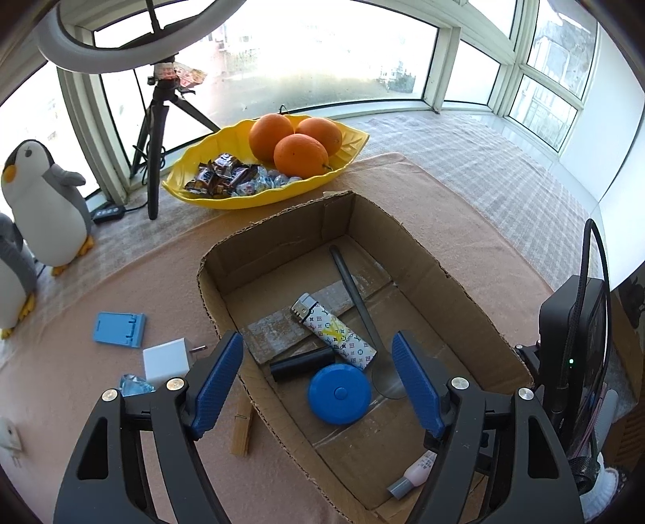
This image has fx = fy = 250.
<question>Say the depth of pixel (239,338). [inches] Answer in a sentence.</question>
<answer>Pixel (239,338) appears at a camera distance of 4.2 in.</answer>
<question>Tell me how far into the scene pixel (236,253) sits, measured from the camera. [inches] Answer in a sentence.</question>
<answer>The depth of pixel (236,253) is 8.1 in.</answer>
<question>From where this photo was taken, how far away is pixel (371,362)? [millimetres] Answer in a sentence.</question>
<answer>From the lens, pixel (371,362) is about 197 mm away.</answer>
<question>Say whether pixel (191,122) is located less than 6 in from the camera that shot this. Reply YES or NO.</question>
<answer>NO</answer>
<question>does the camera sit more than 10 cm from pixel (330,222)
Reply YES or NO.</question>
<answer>YES</answer>
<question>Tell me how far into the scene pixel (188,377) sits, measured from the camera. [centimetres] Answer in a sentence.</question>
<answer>From the lens, pixel (188,377) is about 7.3 cm away.</answer>
